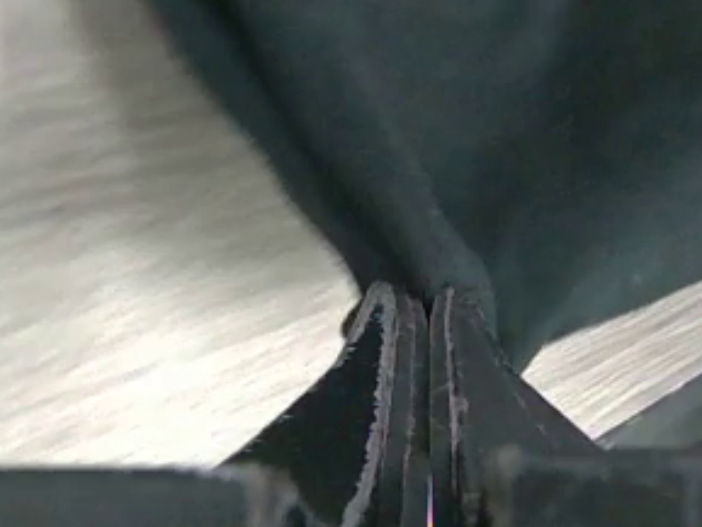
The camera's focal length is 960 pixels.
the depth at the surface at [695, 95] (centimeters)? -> 22.7cm
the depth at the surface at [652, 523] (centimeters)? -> 3.3cm
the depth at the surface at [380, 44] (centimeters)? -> 21.5cm
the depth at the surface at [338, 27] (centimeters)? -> 19.4cm
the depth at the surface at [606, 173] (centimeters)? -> 22.1cm
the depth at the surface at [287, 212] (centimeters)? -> 22.0cm
